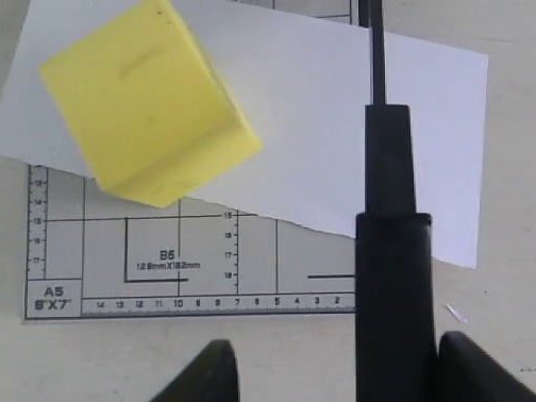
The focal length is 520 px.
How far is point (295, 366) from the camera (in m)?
0.298
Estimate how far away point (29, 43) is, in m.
0.287
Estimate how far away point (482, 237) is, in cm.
29.4
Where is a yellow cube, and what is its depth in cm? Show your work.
Position in the image: (157, 127)
Opposite edges: (97, 31), (195, 188)
Apparent size = √((195 − 97)² + (188 − 31)²) = 185 px
Actual size ≈ 8.1 cm
Depth = focal length × actual size / apparent size = 520 × 8.1 / 185 = 22.8 cm
